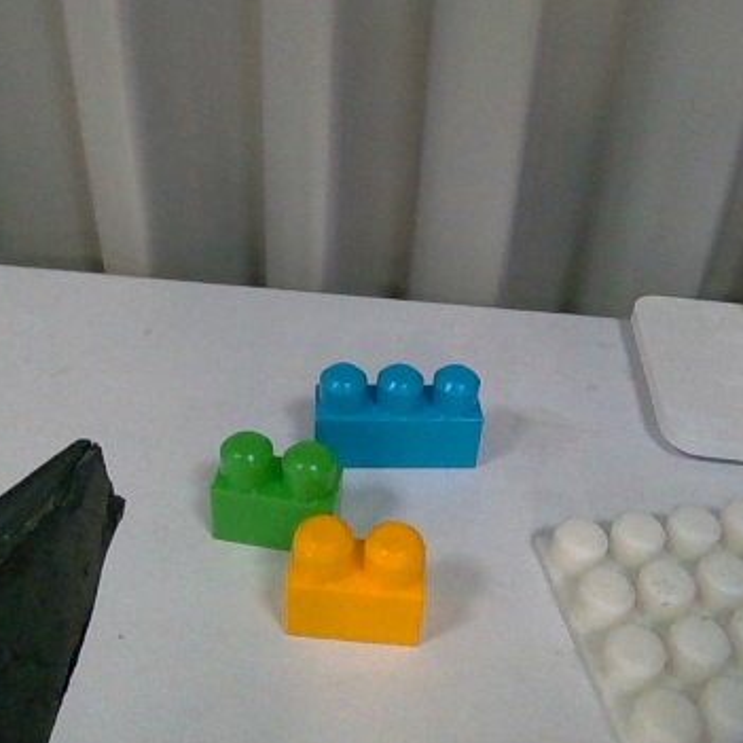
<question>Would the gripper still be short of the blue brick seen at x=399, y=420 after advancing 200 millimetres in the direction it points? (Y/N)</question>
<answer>Y.</answer>
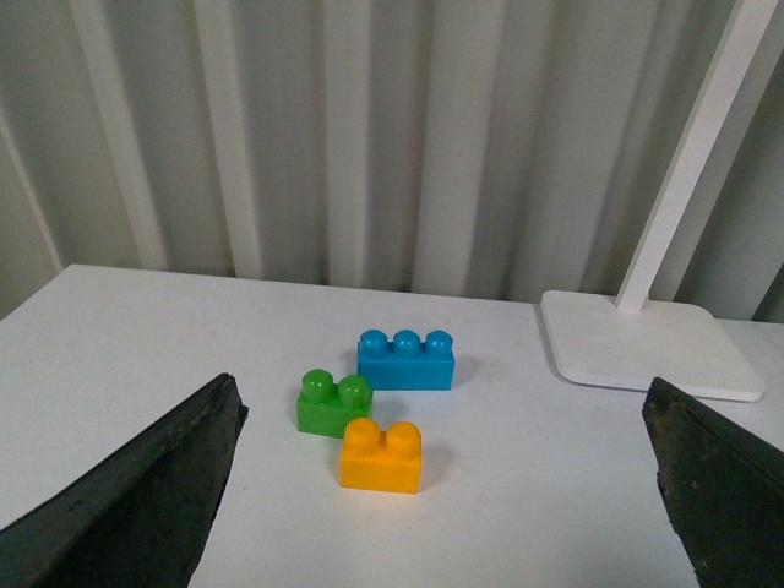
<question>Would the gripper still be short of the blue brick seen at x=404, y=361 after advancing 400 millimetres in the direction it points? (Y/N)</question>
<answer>N.</answer>
